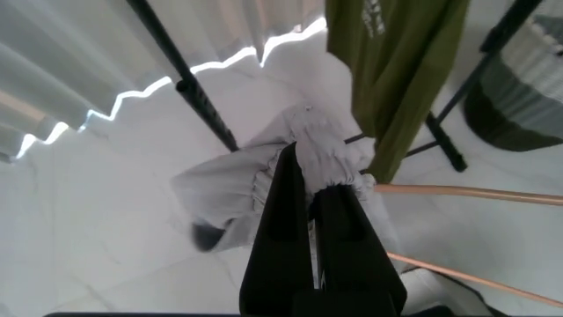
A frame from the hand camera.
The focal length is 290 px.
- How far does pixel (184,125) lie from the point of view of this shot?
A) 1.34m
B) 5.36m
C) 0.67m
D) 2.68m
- A)
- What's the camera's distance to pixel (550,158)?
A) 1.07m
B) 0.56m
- A)
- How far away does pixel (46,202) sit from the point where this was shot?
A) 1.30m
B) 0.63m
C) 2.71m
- A)
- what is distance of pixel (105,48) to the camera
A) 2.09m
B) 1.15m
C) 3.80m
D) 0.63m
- B)
